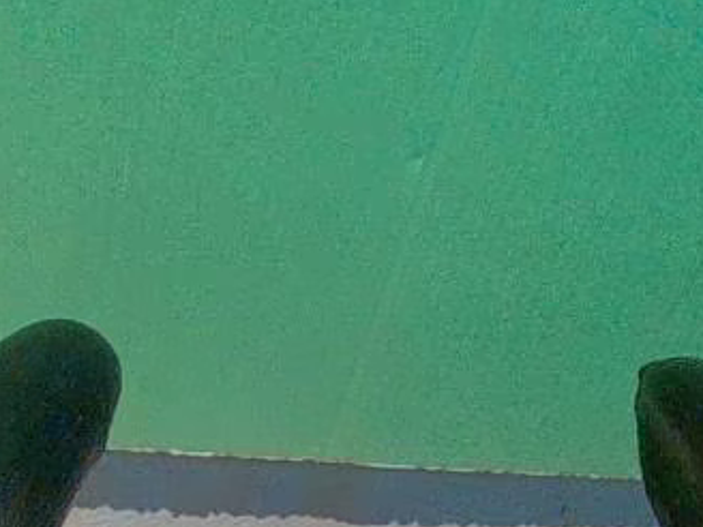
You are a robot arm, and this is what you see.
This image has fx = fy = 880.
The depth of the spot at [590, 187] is 141 mm.
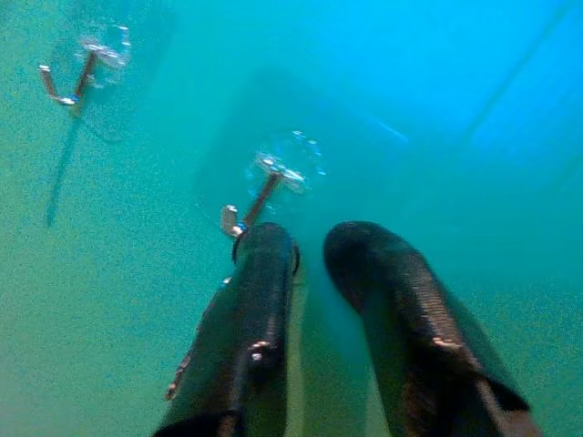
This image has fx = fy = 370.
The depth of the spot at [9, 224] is 169 mm.
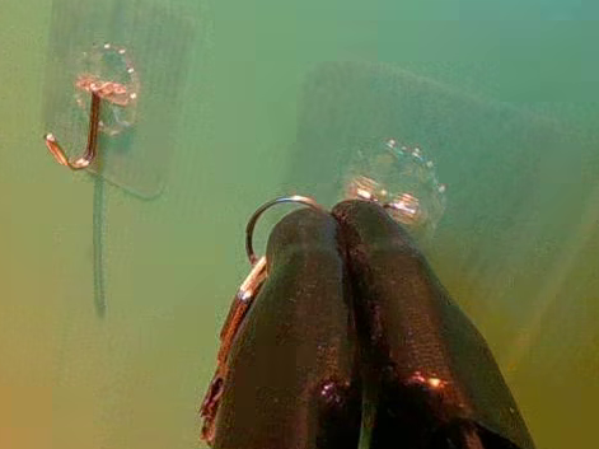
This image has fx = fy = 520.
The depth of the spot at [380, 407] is 65 mm.
